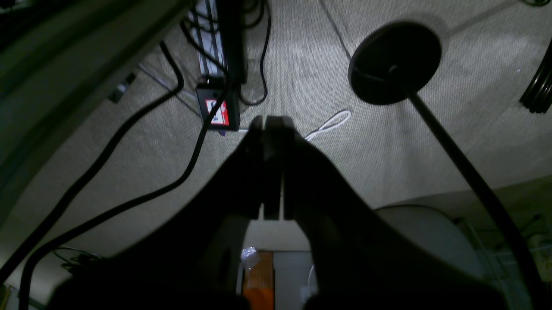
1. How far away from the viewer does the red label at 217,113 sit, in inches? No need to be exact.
25 in.
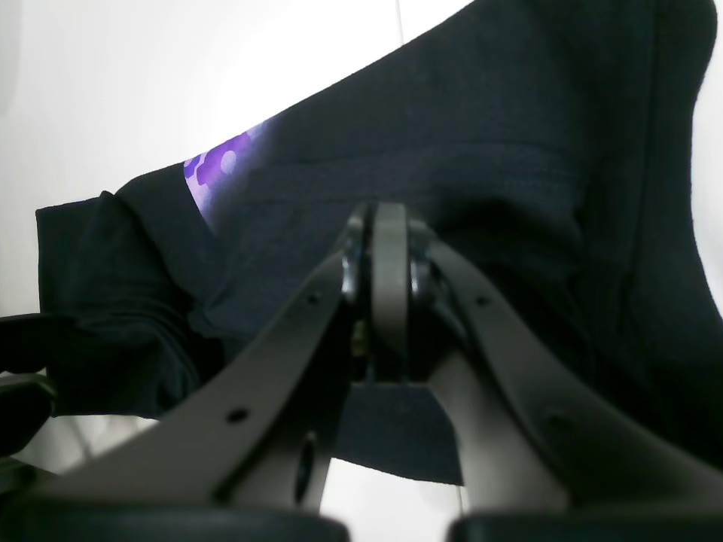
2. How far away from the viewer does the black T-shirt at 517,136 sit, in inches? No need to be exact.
6 in.
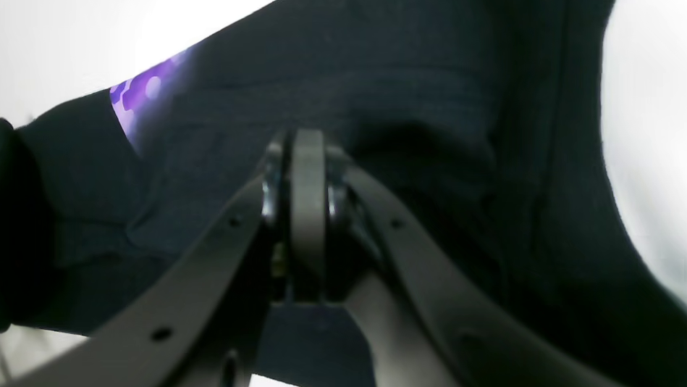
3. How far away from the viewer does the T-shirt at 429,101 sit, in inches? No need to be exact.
6 in.
